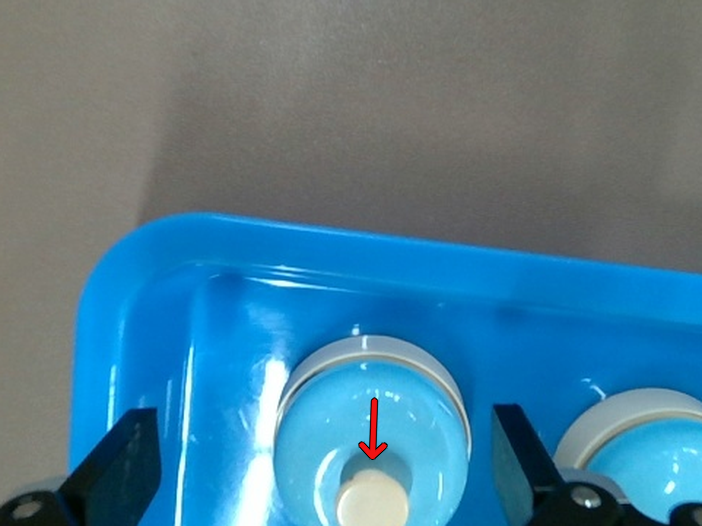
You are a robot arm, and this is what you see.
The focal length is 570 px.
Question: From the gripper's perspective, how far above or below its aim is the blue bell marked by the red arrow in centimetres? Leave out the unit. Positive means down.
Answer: 0.4

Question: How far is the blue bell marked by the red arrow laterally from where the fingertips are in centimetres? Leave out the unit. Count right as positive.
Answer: 1.3

